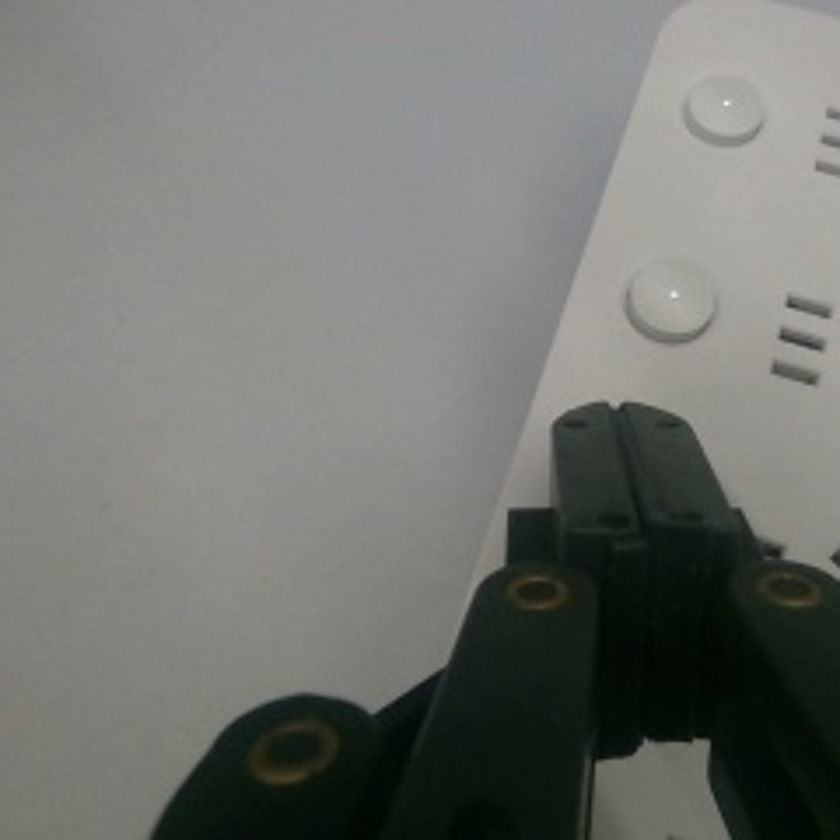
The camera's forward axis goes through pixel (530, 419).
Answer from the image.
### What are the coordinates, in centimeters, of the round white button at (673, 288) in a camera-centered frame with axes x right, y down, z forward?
(2.4, -2.2, 12.6)

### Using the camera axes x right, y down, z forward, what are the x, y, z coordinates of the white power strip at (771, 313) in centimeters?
(4.0, -1.8, 12.7)

